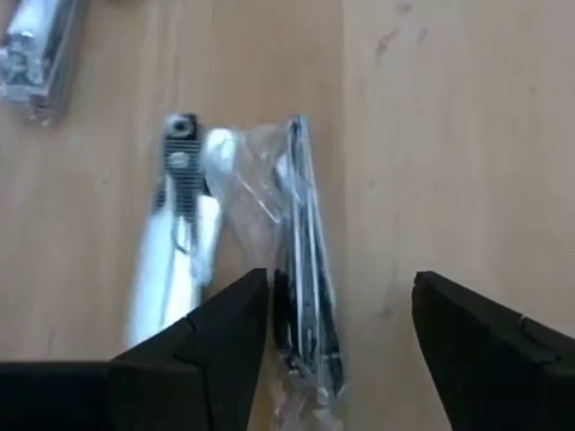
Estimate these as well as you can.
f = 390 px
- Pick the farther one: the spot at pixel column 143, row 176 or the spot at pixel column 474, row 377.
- The spot at pixel column 143, row 176.
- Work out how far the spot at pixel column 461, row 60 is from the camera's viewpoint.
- 13.8 cm.
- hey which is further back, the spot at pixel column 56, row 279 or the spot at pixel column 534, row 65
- The spot at pixel column 534, row 65.
